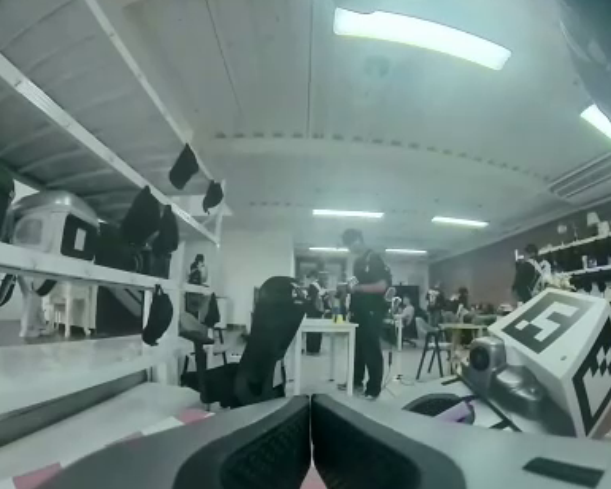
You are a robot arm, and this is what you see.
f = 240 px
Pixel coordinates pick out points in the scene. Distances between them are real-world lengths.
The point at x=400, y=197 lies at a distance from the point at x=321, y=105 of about 8.0ft.
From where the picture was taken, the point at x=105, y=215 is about 4.4ft away.
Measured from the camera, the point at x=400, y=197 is 13.6ft away.
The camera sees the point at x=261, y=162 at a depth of 10.8ft.
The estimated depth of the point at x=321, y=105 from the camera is 7.7ft.
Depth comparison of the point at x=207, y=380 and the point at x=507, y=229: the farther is the point at x=507, y=229.
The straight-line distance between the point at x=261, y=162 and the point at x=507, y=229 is 17.0ft.
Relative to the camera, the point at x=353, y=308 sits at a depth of 7.5ft.
